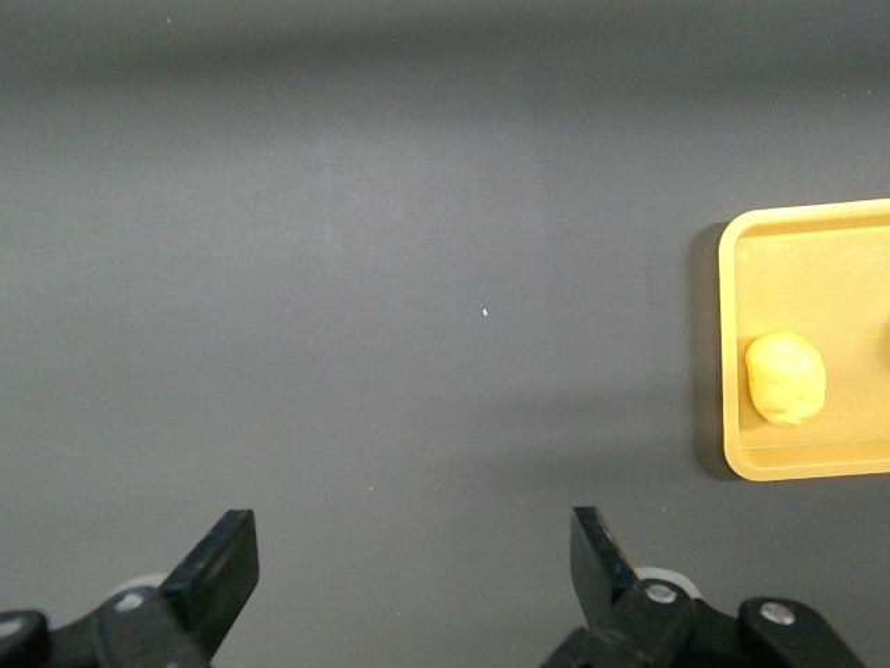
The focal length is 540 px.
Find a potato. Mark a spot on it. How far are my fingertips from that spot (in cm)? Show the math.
Where the fingertips would meet: pixel (415, 543), depth ≈ 16.4 cm
Potato: pixel (785, 377), depth ≈ 48.8 cm
Ahead = object depth - fingertip depth = 48.8 - 16.4 = 32.4 cm
Right of the fingertips ≈ 31.7 cm
Down from the fingertips ≈ -2.8 cm
Distance = √(ahead² + right² + down²) = √(32.4² + 31.7² + (-2.8)²) = 45.4 cm
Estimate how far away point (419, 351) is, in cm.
55.0
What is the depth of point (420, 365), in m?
0.551
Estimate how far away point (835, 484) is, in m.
0.552
